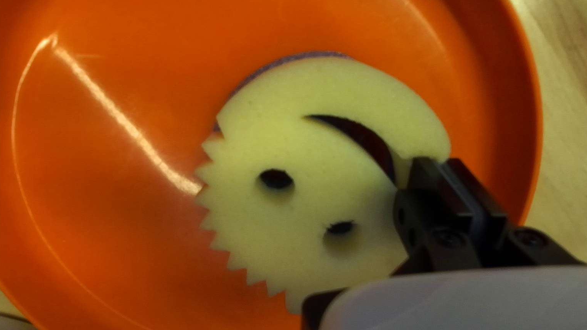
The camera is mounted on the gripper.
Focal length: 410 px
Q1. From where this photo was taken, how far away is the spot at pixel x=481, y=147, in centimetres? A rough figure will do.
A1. Around 20 centimetres

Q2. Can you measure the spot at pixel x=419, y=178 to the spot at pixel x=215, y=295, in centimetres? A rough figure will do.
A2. Around 13 centimetres

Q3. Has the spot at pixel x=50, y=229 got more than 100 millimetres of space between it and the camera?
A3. Yes

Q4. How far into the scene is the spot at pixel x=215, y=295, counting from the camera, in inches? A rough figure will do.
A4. Around 9 inches

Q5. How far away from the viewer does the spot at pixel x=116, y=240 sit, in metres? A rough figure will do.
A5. Around 0.20 metres

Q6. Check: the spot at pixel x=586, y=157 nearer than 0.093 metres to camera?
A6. No

